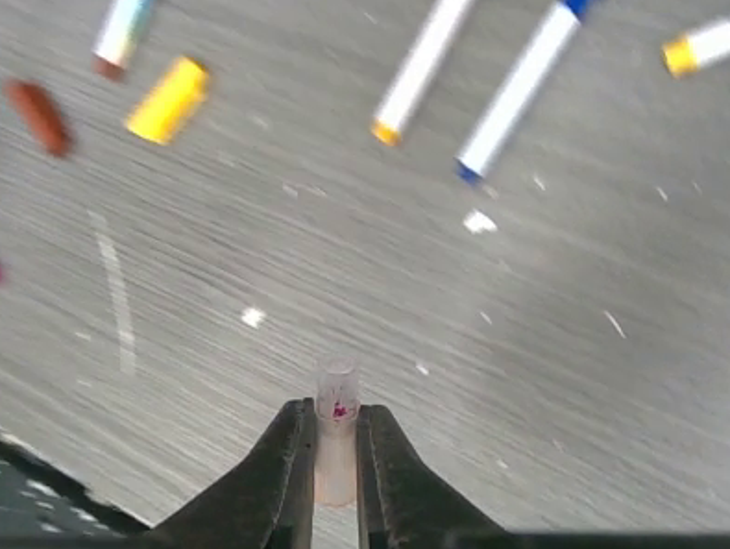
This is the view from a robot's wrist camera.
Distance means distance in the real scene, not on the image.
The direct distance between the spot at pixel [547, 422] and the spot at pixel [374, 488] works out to 20.2cm.
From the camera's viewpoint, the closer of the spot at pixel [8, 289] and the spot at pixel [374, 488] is the spot at pixel [374, 488].
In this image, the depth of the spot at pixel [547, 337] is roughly 28.3cm.
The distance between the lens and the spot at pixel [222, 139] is 32.7cm.
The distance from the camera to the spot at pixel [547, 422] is 28.2cm.
